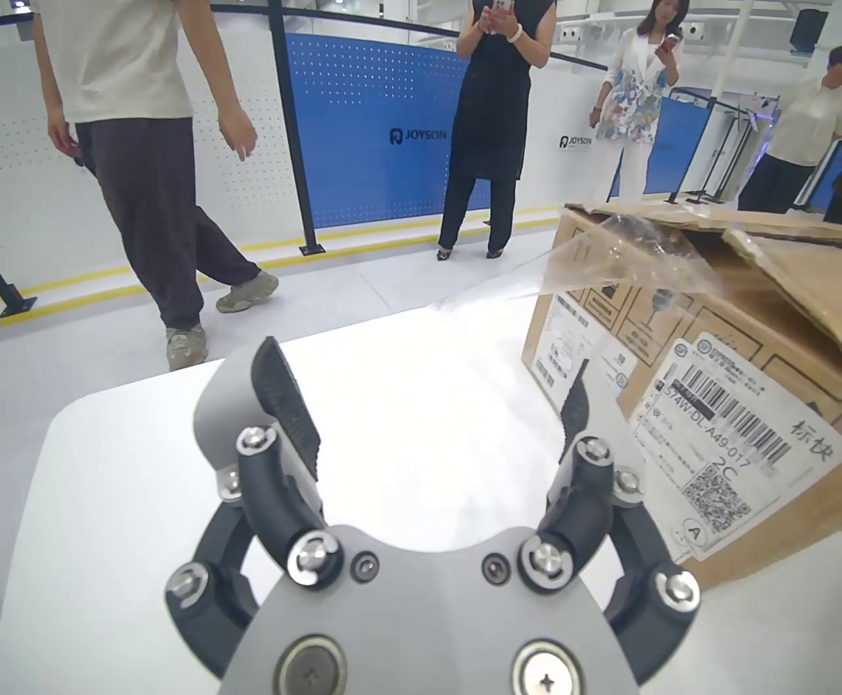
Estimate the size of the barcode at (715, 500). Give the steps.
Real size ≈ 2.7 cm
Edges: (696, 477), (733, 521)
Apparent size = √((733 - 696)² + (521 - 477)²) = 57 px
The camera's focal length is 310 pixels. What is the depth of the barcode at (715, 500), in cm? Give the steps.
Distance = focal length · real size / apparent size = 310 · 2.7 / 57 = 14.7 cm
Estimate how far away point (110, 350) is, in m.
1.211
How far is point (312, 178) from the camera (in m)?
1.741
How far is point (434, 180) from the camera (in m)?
2.071
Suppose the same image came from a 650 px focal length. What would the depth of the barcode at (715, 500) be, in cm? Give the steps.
Distance = focal length · real size / apparent size = 650 · 2.7 / 57 = 30.8 cm
